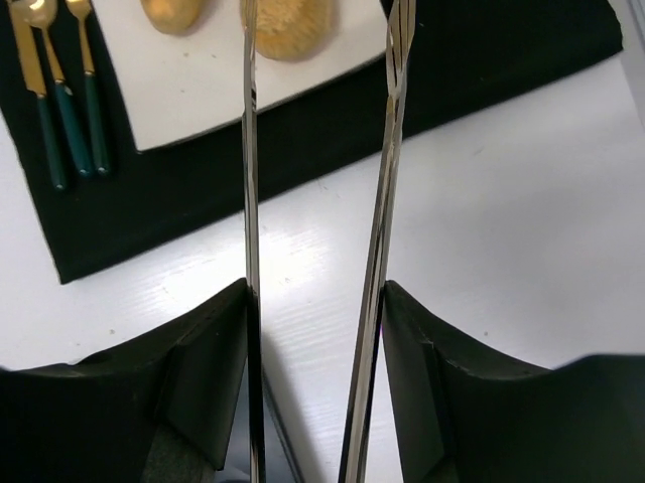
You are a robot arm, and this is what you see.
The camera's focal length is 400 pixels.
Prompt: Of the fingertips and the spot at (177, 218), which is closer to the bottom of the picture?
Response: the fingertips

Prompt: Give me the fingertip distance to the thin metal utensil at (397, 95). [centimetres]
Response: roughly 18.7 centimeters

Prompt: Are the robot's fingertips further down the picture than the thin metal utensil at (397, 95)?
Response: yes

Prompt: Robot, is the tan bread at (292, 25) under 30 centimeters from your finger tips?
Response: yes

